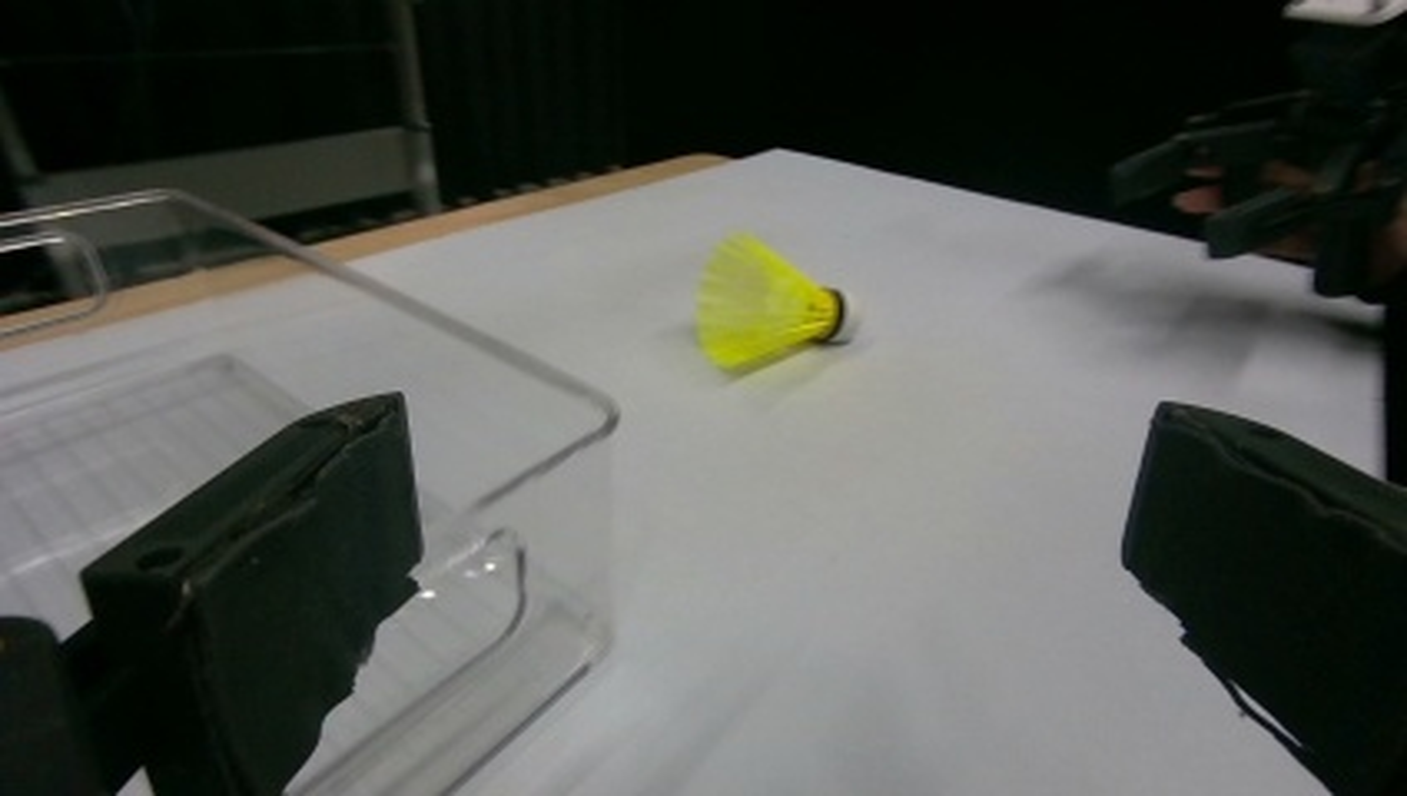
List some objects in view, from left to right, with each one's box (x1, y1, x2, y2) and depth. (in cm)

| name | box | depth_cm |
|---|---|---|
| clear plastic container | [0, 192, 617, 793] | 34.0 |
| yellow shuttlecock | [697, 235, 853, 368] | 33.8 |

